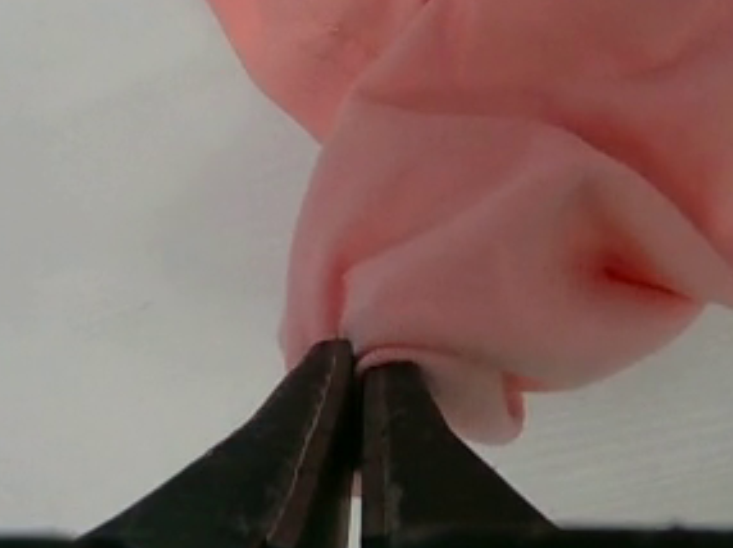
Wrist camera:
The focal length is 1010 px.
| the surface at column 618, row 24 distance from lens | 7.3 in |
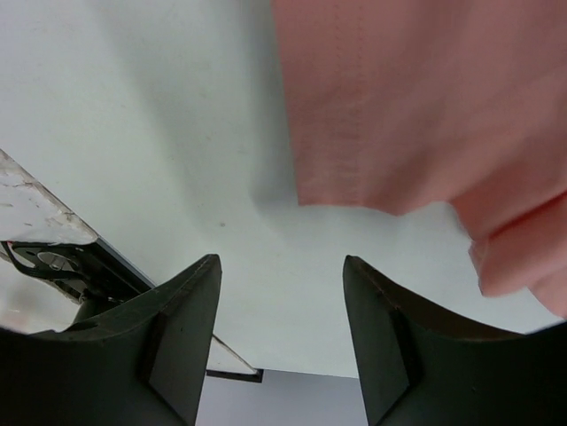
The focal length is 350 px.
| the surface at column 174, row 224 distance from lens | 8.0 in |
